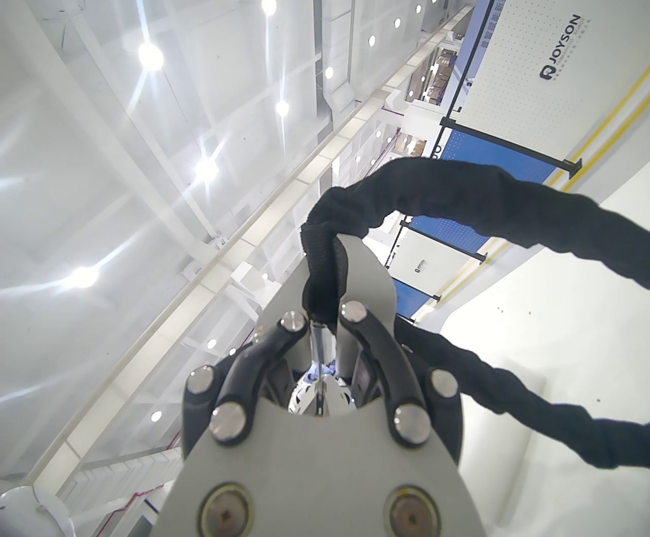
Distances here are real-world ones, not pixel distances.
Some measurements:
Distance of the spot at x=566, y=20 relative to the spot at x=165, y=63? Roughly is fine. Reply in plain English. Just about 13 feet.
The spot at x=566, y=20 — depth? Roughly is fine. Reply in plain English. About 4 feet.
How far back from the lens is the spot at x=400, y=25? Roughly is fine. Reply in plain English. Roughly 18 feet from the viewpoint.
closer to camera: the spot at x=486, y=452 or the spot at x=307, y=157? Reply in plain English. The spot at x=486, y=452 is nearer.
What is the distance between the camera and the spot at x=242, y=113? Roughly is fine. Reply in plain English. Approximately 13 feet.
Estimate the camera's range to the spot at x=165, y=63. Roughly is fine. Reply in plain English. It's 9 feet away.
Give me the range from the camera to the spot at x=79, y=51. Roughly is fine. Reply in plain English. 7 feet, roughly.
